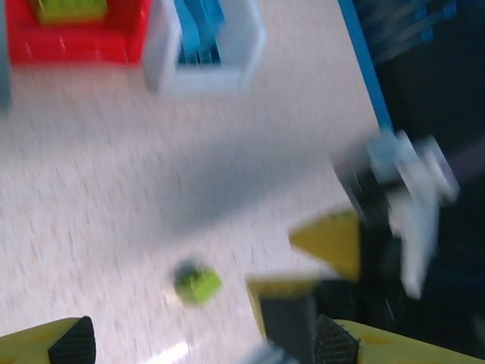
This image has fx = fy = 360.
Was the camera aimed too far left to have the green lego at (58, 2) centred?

no

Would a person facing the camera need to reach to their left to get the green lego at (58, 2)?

no

